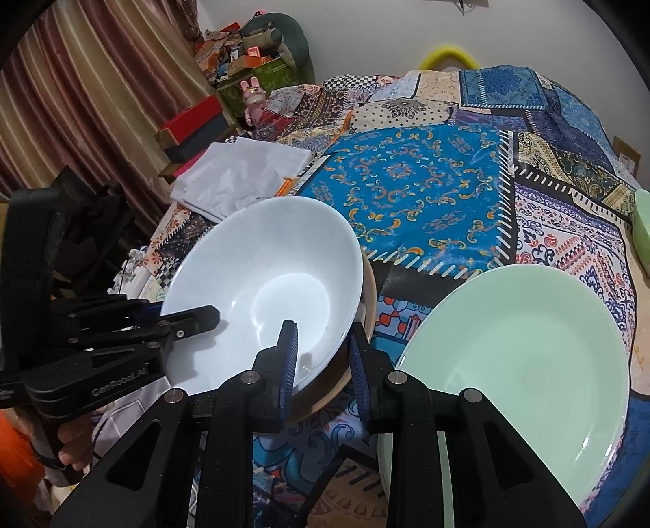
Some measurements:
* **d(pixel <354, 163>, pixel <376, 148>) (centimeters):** 4
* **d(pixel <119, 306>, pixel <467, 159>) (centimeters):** 37
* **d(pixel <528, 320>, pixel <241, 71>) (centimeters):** 163
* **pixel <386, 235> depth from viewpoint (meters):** 0.22
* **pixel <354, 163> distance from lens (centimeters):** 29
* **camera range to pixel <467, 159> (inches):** 9
